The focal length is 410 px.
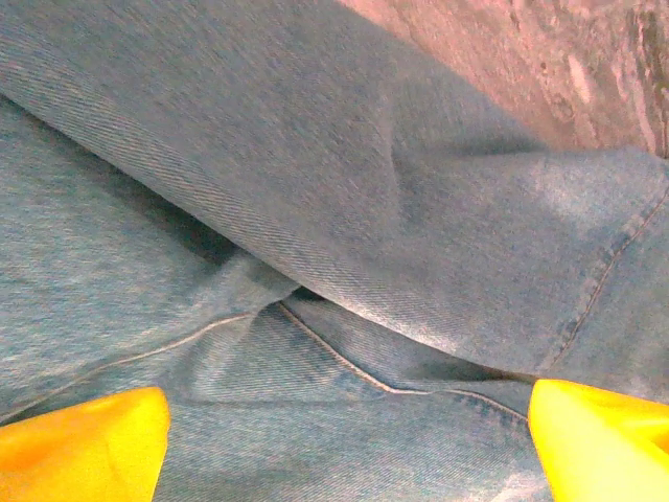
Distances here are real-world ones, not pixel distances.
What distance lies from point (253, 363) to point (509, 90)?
0.214m

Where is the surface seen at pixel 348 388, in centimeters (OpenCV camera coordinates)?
(0.4, 6.6, 19.7)

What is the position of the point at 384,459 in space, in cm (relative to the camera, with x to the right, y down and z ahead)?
(2.3, 11.0, 21.5)

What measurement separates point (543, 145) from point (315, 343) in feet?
0.604

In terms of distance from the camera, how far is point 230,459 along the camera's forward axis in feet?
0.610

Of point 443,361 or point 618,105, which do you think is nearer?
point 443,361

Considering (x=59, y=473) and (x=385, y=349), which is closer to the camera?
(x=59, y=473)

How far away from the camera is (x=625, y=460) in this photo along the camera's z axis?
6.3cm

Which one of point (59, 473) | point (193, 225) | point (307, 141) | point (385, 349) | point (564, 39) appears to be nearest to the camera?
point (59, 473)

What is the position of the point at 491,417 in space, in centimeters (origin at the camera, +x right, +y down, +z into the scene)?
(9.2, 10.1, 24.7)

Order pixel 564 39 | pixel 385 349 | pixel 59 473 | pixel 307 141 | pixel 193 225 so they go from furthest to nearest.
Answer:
pixel 564 39
pixel 385 349
pixel 307 141
pixel 193 225
pixel 59 473

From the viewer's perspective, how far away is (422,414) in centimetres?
22.6

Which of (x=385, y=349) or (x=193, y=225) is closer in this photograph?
(x=193, y=225)

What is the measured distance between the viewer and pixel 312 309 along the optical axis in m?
0.184

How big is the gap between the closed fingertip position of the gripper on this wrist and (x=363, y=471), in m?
0.140

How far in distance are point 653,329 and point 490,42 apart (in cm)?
23.7

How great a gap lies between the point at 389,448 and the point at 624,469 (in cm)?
17.0

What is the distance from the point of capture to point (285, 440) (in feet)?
0.642

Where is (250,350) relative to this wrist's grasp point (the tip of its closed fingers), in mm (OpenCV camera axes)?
(-40, 8, 83)

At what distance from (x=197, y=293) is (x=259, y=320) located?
0.145 ft

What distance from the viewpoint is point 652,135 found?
0.993 ft

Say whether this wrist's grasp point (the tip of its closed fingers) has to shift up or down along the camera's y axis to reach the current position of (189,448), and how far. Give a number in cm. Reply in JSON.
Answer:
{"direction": "down", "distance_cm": 5.2}

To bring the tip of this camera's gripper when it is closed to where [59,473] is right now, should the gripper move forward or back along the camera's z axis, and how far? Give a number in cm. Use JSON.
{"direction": "back", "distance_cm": 3.3}

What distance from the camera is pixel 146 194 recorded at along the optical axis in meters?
0.139

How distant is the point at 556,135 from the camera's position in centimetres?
26.4

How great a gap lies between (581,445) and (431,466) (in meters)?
0.175

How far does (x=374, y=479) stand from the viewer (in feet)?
0.689
